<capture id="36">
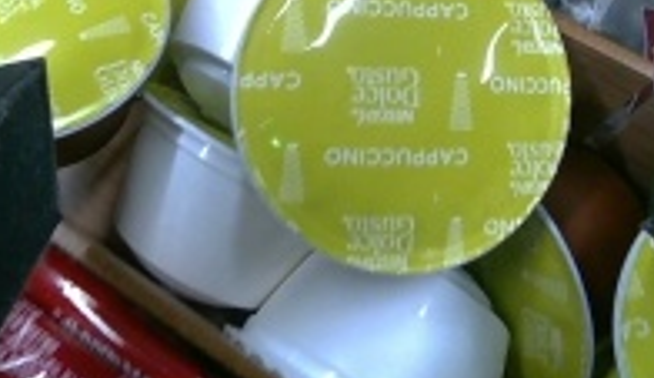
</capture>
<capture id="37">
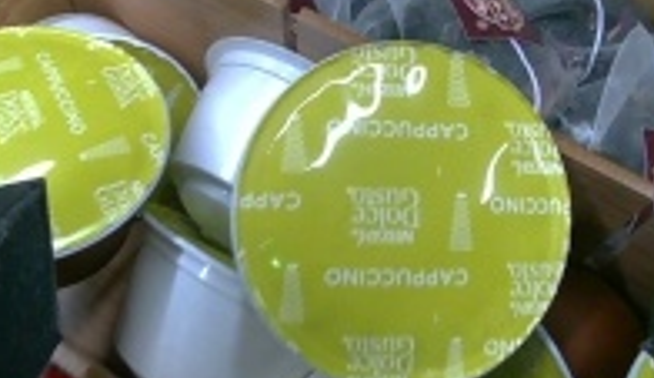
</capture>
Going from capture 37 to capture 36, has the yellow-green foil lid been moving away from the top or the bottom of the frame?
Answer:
The bottom.
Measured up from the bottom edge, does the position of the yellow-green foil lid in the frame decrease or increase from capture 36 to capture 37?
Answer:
Decrease.
